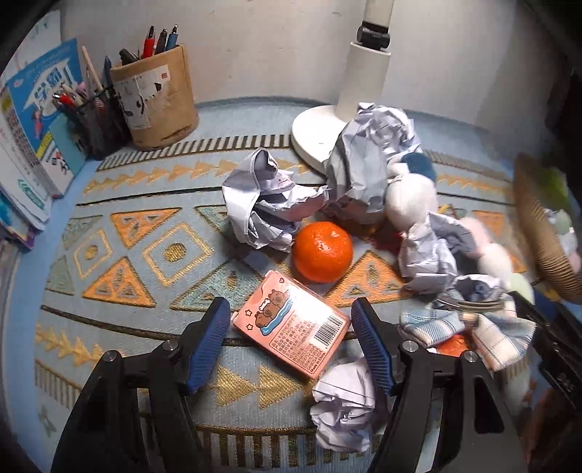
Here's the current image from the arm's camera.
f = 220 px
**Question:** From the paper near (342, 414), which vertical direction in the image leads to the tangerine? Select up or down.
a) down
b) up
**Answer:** b

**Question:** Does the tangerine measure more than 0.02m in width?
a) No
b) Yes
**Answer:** b

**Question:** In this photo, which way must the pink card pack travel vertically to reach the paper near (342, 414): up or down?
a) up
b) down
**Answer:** b

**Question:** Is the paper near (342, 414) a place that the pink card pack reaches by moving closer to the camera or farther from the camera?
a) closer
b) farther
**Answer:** a

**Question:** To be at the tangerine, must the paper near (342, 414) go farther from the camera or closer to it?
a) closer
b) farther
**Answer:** b

